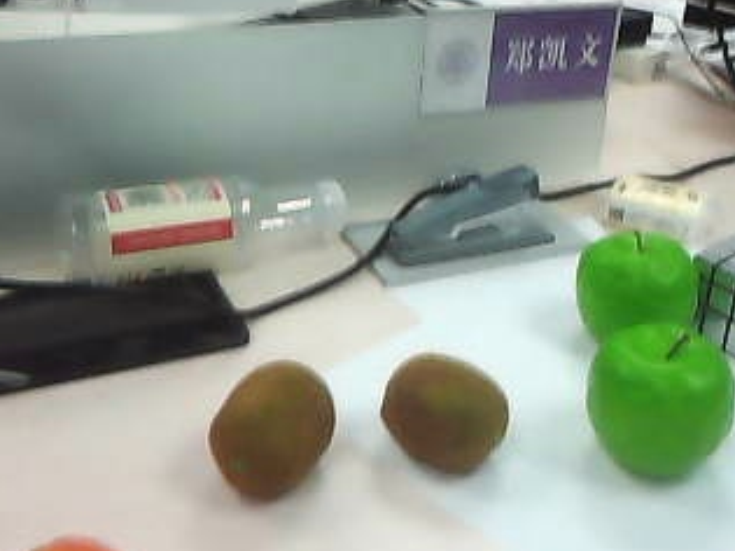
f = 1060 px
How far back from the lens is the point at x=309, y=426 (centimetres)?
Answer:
56.0 cm.
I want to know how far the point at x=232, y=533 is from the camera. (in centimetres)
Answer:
54.8 cm.
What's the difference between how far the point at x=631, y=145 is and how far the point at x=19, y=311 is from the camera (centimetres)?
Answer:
32.4 cm.
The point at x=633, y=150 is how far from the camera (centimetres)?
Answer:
102.1 cm.
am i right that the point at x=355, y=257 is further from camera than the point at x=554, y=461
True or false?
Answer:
True.
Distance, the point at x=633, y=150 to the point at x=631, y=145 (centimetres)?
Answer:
0.8 cm.
